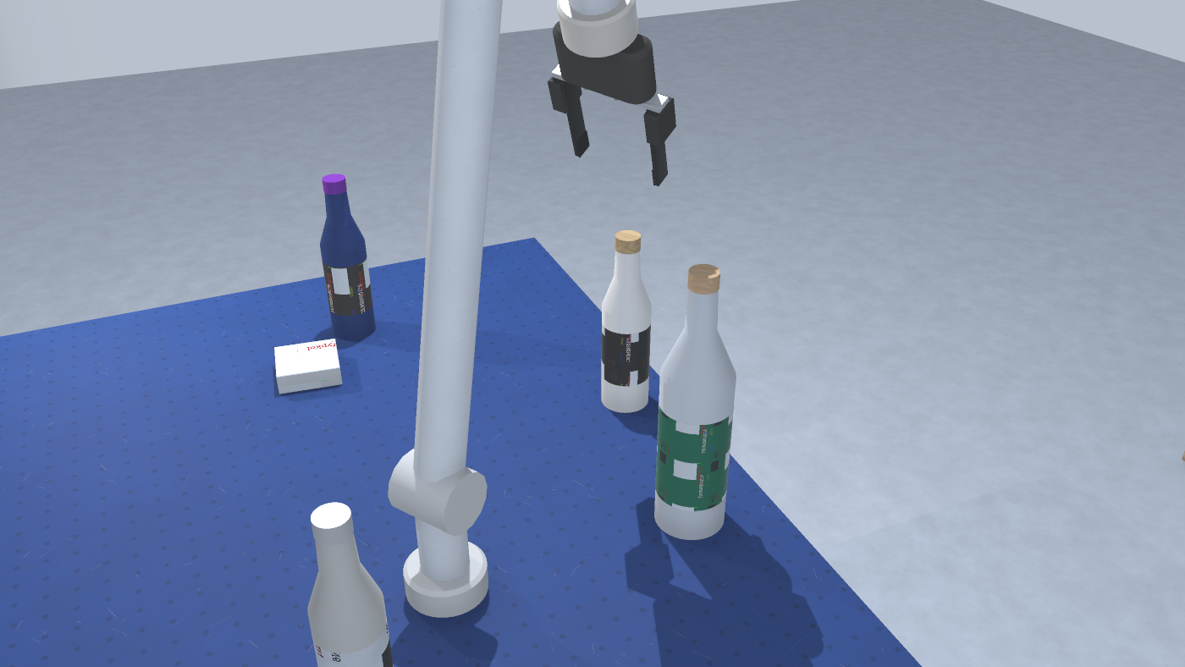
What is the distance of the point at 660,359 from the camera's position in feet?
9.313

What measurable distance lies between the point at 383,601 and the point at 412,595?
0.170 meters

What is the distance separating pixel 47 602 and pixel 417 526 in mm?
385

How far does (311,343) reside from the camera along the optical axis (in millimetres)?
1388

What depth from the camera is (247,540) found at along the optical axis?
1.095m

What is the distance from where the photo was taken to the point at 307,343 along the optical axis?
1.388m

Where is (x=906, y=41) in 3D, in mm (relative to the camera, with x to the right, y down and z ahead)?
(1707, -1587, 5618)

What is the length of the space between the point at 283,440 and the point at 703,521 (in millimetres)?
520

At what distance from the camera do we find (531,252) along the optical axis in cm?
168.3

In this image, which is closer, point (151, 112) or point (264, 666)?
point (264, 666)

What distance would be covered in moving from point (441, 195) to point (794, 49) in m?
4.994

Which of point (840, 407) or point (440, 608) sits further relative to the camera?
point (840, 407)

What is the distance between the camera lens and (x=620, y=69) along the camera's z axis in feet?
3.067

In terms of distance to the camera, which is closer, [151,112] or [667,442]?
[667,442]

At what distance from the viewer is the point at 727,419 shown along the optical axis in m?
1.032

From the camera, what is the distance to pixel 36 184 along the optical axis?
389.7 cm

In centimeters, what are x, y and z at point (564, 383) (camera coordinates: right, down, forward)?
(-3.6, 6.5, 135.4)
